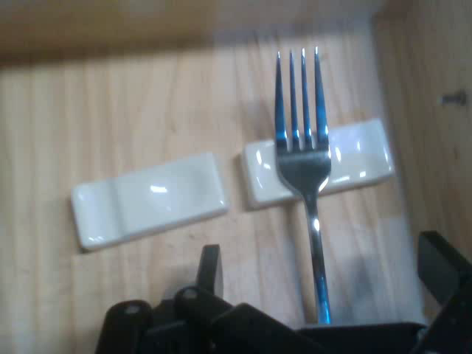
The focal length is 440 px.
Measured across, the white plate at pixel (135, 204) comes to 1.2 inches.
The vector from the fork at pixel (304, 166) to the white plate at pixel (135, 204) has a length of 3.4 inches.
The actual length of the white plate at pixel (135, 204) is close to 2.9 inches.
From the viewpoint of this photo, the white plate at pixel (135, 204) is 8.7 inches away.
